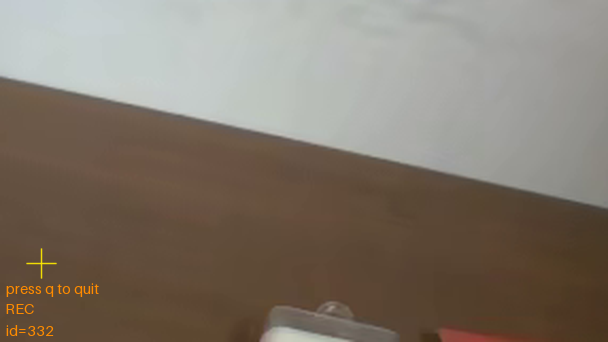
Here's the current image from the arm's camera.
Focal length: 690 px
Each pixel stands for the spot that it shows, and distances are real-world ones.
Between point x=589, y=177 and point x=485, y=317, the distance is 27.0cm.
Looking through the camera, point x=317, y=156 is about 62.9cm away.
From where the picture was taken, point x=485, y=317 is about 46.0cm away.
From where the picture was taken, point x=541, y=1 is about 60.5cm away.
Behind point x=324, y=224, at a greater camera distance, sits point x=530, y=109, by 12.7cm.
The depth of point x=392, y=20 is 61.0cm.
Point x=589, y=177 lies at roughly 67.1cm from the camera.
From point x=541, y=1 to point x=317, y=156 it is 22.4cm.
